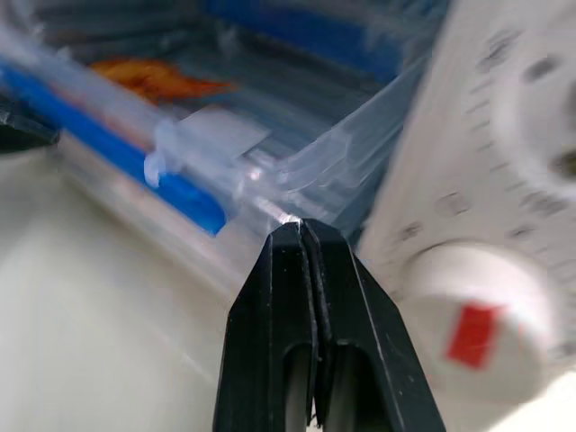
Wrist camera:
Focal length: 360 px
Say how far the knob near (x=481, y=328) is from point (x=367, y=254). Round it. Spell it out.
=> four centimetres
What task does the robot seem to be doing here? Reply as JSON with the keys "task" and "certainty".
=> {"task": "reaching toward a clear plastic container beside a white panel with dials", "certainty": "low"}
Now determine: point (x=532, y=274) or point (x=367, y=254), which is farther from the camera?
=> point (x=367, y=254)
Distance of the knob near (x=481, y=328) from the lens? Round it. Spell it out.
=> nine centimetres
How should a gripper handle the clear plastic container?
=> Grip it gently by a firm edge so the thin plastic doesn't bend or crack.
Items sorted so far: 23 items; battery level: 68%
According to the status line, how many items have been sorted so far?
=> 23 items
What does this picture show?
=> A blurry close-up shows a black two-fingered gripper in front of a clear plastic container with blue strips, next to a white panel with dial markings and a round white part bearing a red mark.
